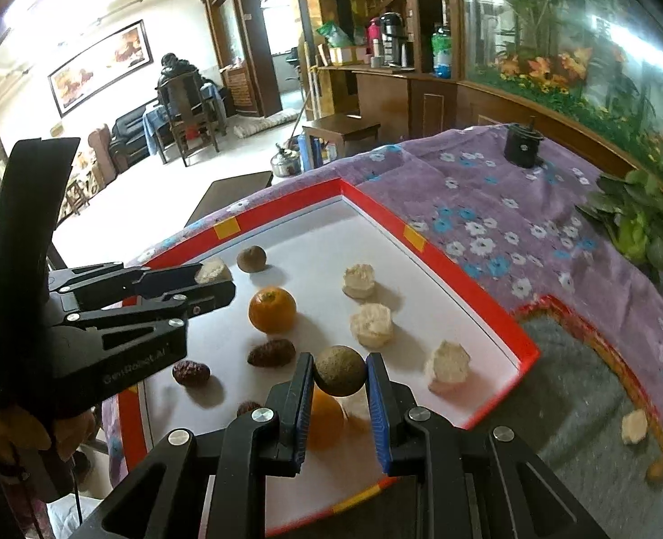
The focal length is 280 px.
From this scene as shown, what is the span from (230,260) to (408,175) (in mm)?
242

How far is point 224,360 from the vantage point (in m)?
0.182

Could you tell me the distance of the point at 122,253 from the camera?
1.606m

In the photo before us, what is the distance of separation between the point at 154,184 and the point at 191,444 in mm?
3087

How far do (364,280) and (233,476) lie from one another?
16.5 cm

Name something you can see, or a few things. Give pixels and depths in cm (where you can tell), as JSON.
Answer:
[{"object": "leafy vegetable", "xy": [637, 227]}, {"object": "black cup", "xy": [521, 145], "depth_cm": 33.2}, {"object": "grey mat", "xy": [570, 376]}, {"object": "small brown round fruit", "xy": [340, 370], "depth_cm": 10.4}]

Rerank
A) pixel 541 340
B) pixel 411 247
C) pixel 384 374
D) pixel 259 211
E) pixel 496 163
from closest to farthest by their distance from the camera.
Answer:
1. pixel 384 374
2. pixel 541 340
3. pixel 411 247
4. pixel 259 211
5. pixel 496 163

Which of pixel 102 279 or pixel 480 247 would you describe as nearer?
pixel 102 279

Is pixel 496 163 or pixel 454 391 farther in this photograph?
pixel 496 163

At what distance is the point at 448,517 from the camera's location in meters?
0.035

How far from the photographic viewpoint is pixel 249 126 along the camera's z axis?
114.20 inches

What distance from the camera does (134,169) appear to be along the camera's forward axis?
2997 mm

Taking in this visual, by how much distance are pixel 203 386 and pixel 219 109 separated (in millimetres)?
3501

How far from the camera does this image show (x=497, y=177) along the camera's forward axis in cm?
33.0

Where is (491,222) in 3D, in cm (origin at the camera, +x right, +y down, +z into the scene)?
(17.2, -5.3, 26.2)

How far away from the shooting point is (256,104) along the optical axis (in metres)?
3.129

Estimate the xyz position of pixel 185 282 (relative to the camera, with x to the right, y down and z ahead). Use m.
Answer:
(-0.103, 0.007, 0.176)

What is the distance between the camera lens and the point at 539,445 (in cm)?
11.1
